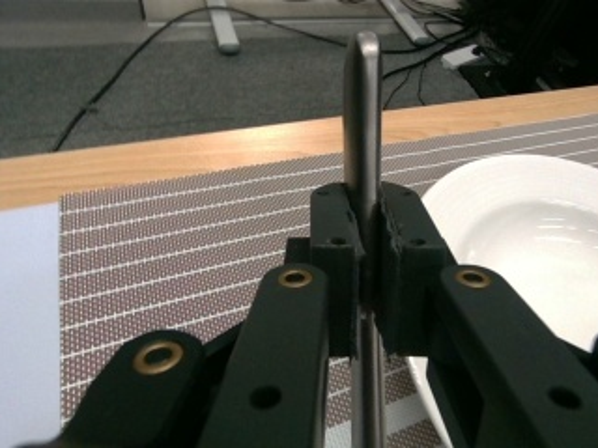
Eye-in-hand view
**Question:** Please report the distance between the lens and pixel (17, 346). Use centimetres. Round it. Number only.
**Answer:** 18

**Question:** How far are the plate near (583, 243) and the metal utensil handle near (365, 112) from each other, in centimetres? Round it. Number only.
**Answer:** 21

**Question:** Please tell me the depth of the plate near (583, 243) as seen from the camera. Use centimetres. Round it. Number only.
**Answer:** 22

